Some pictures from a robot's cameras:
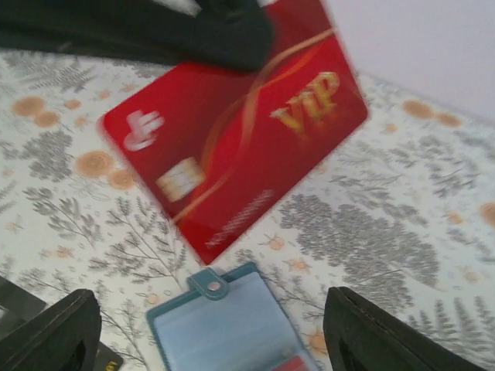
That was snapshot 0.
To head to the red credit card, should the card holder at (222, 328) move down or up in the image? Up
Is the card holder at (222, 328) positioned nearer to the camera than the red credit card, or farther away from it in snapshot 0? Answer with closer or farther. Farther
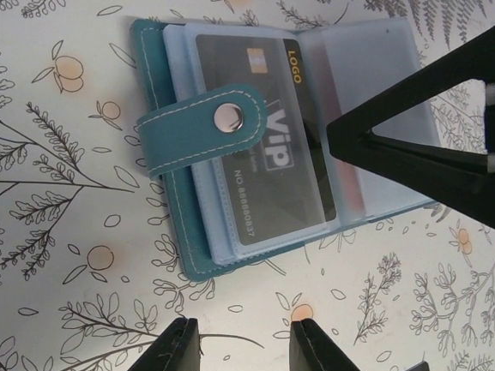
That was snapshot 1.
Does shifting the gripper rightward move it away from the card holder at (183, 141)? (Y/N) Y
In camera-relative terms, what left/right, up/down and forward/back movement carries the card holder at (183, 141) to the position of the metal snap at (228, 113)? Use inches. 0.6 inches to the right, then 0.3 inches up, then 0.2 inches back
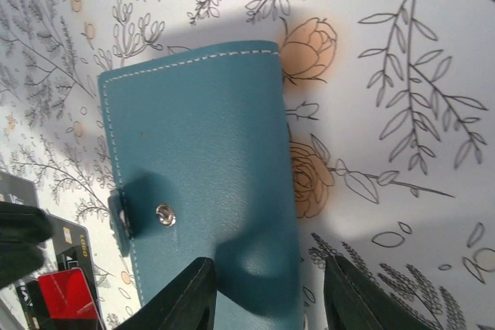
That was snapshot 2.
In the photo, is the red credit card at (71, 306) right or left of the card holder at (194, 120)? Left
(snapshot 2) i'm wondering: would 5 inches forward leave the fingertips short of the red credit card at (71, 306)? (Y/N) N
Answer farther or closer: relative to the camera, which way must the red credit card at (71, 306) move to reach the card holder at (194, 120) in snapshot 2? Closer
